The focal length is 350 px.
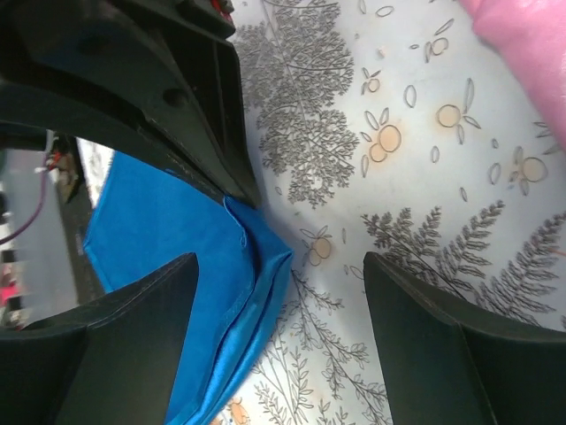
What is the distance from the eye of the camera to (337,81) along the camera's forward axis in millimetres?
158

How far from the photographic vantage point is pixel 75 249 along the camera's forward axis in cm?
44.3

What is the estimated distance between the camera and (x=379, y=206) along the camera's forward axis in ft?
0.483

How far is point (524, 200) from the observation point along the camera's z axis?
112 mm

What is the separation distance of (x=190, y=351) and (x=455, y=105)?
0.223 metres

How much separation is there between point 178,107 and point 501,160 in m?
0.111

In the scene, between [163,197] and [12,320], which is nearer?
[163,197]

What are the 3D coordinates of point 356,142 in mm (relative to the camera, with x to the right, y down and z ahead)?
(32, -33, 153)

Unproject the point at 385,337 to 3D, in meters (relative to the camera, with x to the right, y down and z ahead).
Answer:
(0.036, 0.042, 0.121)

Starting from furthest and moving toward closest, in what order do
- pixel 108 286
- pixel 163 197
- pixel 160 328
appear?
pixel 108 286 > pixel 163 197 > pixel 160 328

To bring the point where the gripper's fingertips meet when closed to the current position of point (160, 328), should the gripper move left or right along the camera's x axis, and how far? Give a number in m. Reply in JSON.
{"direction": "left", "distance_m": 0.036}

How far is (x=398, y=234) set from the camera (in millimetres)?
142

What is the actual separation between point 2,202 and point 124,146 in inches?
35.79

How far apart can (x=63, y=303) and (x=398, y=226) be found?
528mm

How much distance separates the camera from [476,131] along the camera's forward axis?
0.120 meters

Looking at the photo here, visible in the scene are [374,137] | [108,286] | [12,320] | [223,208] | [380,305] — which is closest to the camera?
[380,305]

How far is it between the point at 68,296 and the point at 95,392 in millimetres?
492

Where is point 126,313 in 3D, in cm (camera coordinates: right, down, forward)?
(-3.8, 2.3, 8.3)

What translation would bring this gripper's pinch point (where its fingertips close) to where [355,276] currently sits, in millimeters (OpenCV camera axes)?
(34, 8, 8)

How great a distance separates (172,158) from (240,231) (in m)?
0.075

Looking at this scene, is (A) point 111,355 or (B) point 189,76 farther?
(B) point 189,76

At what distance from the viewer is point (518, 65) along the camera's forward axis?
102 millimetres

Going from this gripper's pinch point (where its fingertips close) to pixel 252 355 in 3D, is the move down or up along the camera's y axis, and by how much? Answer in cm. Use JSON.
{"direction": "down", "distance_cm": 5.7}

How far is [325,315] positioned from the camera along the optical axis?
0.560 feet

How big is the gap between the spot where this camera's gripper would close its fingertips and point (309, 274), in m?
0.032

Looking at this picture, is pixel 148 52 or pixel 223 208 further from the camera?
pixel 223 208

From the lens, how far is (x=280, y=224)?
18.8 centimetres
